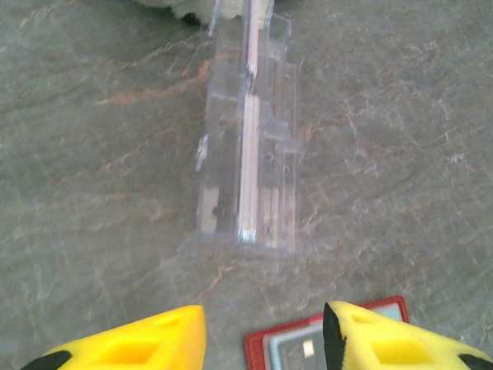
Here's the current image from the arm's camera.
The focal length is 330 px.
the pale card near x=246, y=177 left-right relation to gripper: Left.
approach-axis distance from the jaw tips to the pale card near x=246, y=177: 10.0cm.
